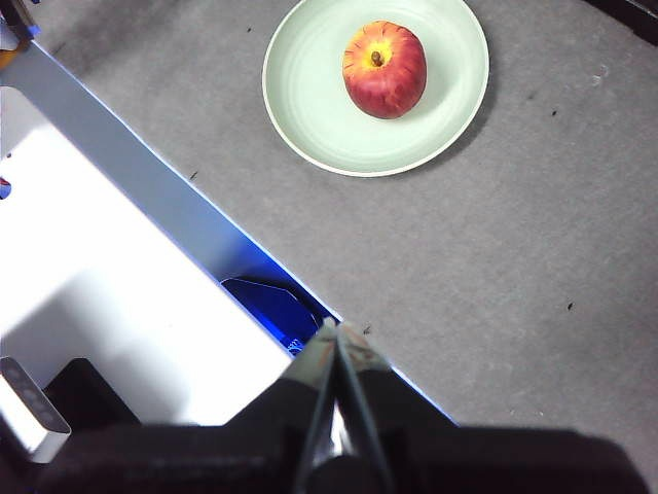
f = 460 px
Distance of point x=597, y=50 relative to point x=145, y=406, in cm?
~49.8cm

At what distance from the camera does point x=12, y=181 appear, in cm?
~46.2cm

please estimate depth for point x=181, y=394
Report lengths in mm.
~394mm

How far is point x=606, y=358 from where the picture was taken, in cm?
~35.6cm

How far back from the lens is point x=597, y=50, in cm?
~40.9cm

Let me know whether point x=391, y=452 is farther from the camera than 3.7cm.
yes

